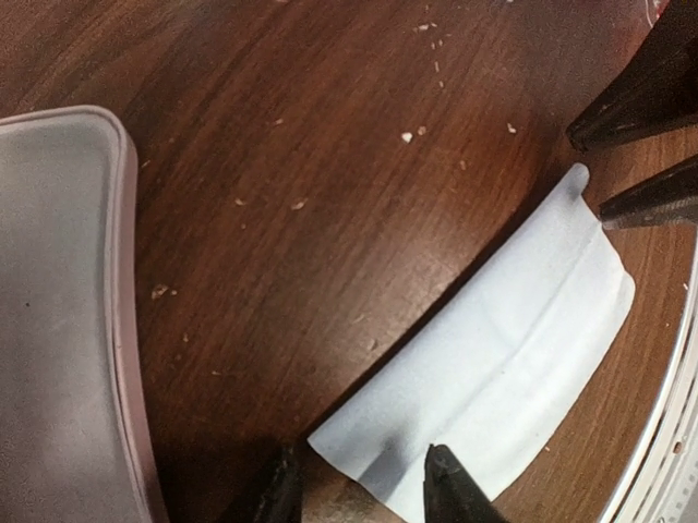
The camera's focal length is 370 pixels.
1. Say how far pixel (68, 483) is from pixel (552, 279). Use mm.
174 mm.
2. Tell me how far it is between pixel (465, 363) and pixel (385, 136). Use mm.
75 mm.
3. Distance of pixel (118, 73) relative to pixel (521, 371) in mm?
165 mm.
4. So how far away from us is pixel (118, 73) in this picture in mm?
85 mm.
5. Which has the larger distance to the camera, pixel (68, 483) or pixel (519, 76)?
Pixel (519, 76).
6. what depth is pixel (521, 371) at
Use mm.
117 mm.
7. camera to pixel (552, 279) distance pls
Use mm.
122 mm.
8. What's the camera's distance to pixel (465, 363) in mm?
110 mm.
